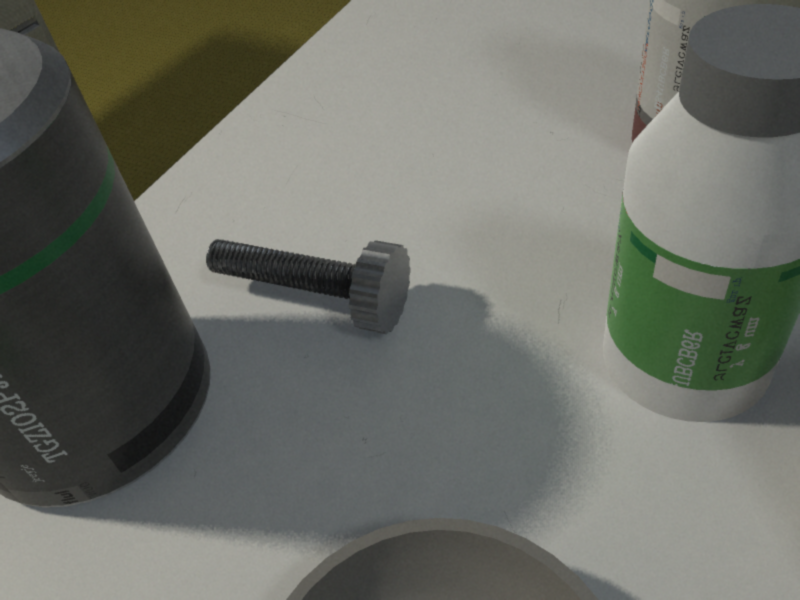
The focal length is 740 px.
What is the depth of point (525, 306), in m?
0.24
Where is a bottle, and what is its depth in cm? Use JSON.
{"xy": [712, 224], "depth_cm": 15.7}
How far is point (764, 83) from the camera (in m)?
0.14
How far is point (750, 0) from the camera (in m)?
0.22
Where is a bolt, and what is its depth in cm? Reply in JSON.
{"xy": [367, 284], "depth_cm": 22.3}
